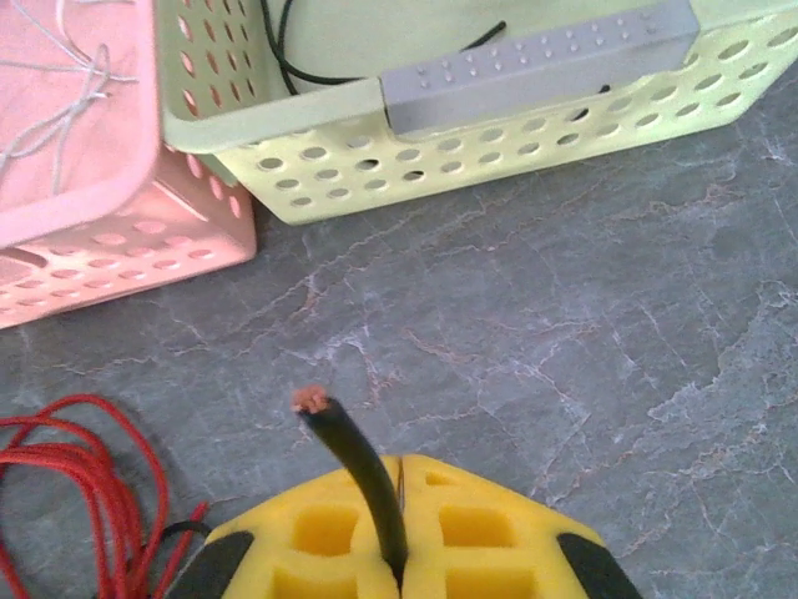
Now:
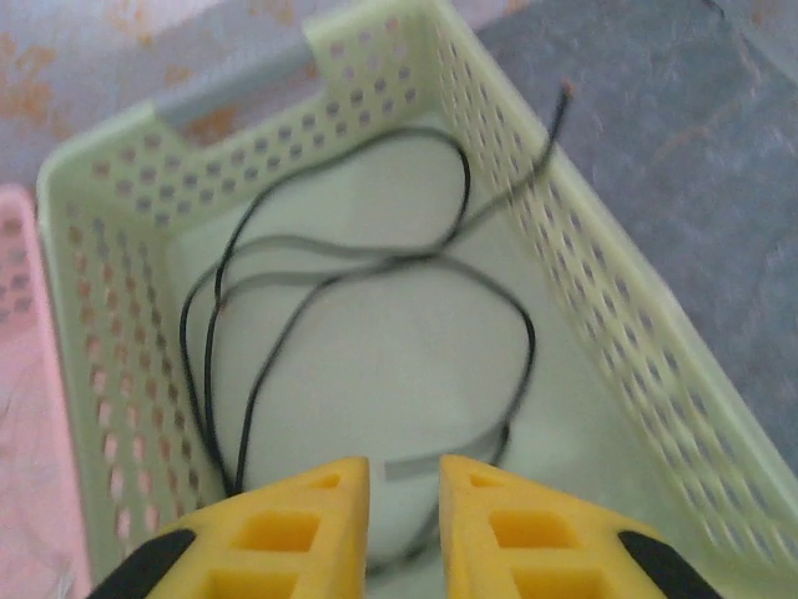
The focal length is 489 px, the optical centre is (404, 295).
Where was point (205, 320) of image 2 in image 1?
out of view
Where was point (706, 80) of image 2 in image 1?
out of view
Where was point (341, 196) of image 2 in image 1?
out of view
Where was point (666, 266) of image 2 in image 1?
out of view
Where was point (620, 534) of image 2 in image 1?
on the gripper
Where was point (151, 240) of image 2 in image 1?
out of view
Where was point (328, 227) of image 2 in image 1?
out of view
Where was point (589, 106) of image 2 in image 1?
out of view
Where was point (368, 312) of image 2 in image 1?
out of view
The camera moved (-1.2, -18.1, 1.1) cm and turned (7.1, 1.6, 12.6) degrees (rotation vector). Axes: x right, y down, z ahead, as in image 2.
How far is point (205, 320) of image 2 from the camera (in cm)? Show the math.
In image 1: out of view, so can't triangulate
Depth ≈ 27.6 cm
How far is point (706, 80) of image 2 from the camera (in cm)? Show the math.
In image 1: out of view, so can't triangulate
Depth ≈ 27.6 cm
